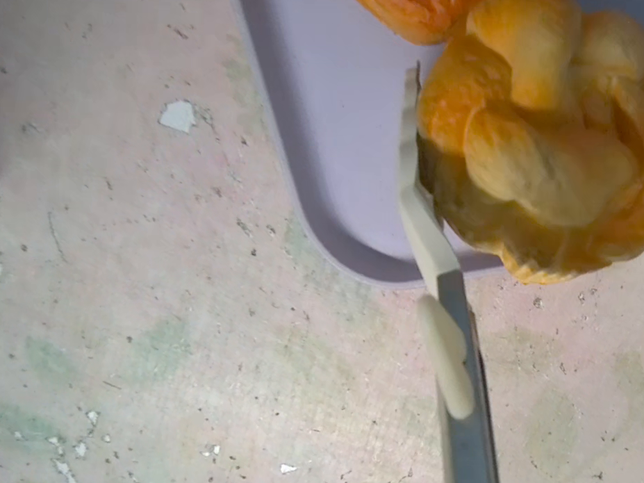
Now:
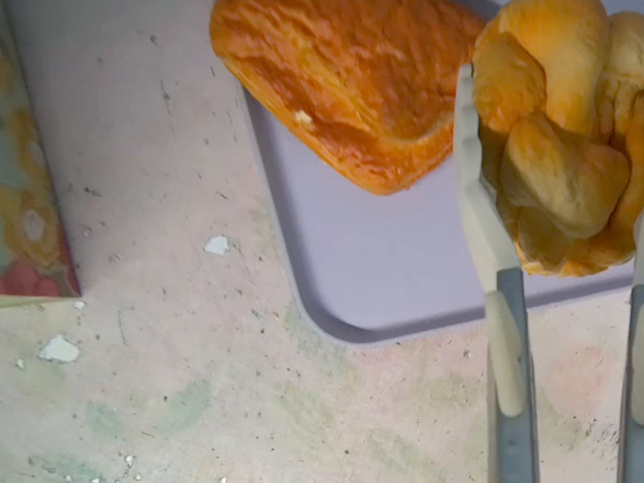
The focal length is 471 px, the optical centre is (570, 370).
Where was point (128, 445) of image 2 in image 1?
[88, 397]
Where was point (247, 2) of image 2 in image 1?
out of view
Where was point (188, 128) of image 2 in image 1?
out of view
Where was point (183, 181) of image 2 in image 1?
[114, 2]
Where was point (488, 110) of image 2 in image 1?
moved
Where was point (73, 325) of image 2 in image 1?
out of view
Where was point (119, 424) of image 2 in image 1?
[73, 370]
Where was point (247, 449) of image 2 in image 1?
[244, 412]
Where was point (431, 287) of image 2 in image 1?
hidden
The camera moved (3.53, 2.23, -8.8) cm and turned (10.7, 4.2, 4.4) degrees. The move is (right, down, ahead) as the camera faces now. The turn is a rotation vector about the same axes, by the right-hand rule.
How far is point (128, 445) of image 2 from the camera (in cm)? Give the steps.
Same point in image 1: (88, 397)
Lens distortion: small
Corrected for the turn = (88, 397) rotated by (-10.7, -4.2, -4.4) degrees = (-2, 537)
Shift in x = -2 - 128 = -130 px
Pixels from centre = -2 - 570 = -572 px
Depth = (focal length * move right - pixels from centre * move ahead) / shift = (471 * 3.53 - (-572) * (-8.8)) / (-130) = (1662.63 - 5033.6) / (-130) = -3370.97 / (-130) = 25.9 cm
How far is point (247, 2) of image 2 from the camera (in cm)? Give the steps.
Same point in image 1: out of view, so can't triangulate
Estimated depth: about 21.7 cm
